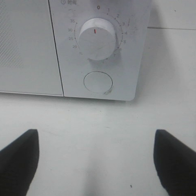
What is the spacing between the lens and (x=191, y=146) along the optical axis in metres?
0.24

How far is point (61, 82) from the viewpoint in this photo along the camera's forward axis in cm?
25.9

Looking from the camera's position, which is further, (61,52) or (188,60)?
(188,60)

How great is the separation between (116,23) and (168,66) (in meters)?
0.19

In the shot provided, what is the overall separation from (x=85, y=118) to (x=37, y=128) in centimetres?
6.2

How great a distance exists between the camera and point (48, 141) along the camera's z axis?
0.24m

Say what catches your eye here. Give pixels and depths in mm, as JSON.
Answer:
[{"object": "round button", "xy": [97, 82], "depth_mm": 249}]

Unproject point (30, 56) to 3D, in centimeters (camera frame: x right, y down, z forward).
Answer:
(-7.7, -4.8, 23.3)

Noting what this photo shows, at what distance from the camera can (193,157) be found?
3.49 inches

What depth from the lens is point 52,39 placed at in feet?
0.70

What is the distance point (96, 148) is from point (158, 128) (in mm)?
83

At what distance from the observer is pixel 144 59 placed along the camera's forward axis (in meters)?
0.36

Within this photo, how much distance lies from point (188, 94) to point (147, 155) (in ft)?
0.41

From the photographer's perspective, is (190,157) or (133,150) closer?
(190,157)

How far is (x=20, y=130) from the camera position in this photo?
0.831ft

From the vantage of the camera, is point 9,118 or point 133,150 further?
point 9,118

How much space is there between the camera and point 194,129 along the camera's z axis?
25.7 centimetres

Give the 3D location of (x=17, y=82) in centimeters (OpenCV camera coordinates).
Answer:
(-10.5, -2.0, 26.5)
